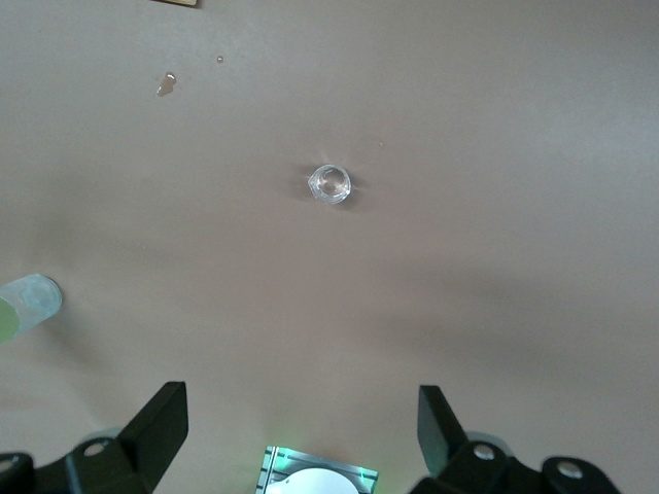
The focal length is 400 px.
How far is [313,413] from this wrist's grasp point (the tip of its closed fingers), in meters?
0.533

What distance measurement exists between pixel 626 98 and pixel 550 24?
136 millimetres

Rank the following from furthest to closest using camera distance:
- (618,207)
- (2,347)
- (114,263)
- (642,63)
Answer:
(2,347) → (114,263) → (618,207) → (642,63)

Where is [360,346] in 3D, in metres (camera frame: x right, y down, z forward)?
(0.044, 0.151, 0.616)

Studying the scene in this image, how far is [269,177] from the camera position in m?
0.555

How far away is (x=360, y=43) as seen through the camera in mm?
502

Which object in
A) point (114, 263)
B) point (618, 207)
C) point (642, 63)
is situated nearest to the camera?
point (642, 63)

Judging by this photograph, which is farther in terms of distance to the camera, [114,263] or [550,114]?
[114,263]

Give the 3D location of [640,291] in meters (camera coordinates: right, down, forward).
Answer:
(0.443, 0.062, 0.566)

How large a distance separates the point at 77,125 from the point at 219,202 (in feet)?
0.732

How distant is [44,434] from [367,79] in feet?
2.628

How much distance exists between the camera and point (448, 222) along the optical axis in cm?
55.6

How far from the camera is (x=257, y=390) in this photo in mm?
648

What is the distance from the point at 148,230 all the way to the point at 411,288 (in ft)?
1.301

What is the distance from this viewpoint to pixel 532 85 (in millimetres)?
503

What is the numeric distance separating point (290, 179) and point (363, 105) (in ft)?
0.456

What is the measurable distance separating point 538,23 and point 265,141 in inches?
14.66

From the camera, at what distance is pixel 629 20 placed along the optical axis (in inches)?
18.80

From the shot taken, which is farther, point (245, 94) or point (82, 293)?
point (82, 293)

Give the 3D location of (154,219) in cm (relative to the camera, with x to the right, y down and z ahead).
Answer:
(-26.0, -4.3, 58.1)

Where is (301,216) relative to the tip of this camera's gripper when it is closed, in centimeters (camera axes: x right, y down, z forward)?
(-3.3, -10.5, 40.3)

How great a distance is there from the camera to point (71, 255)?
60.5 centimetres

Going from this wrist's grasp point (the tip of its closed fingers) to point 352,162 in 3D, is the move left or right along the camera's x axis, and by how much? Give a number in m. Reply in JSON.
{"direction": "right", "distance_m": 0.038}

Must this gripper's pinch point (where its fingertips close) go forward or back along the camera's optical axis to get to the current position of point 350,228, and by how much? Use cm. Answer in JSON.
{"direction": "forward", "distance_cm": 40.3}

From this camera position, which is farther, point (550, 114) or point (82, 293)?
point (82, 293)

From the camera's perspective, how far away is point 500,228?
0.554 meters

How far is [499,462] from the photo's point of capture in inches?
3.97
